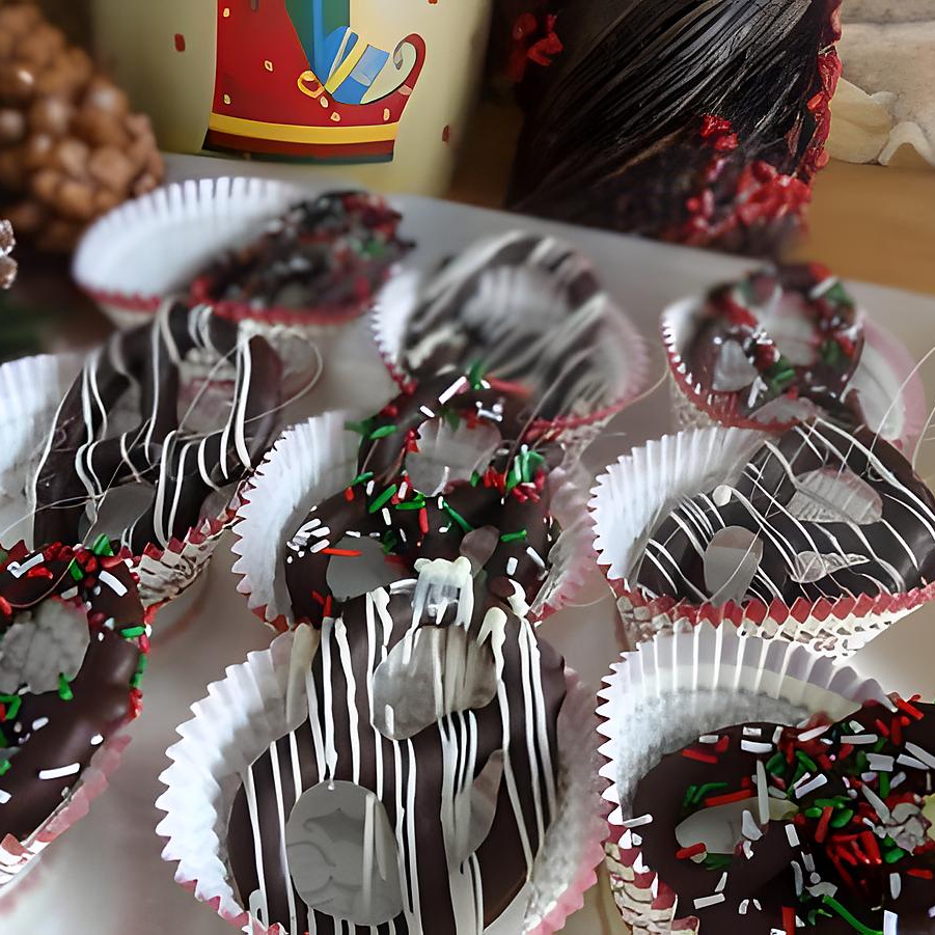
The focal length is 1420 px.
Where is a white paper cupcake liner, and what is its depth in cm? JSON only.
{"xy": [689, 477], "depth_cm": 26.9}
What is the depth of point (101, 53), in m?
0.202
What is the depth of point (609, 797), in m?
0.220
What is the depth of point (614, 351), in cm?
25.1
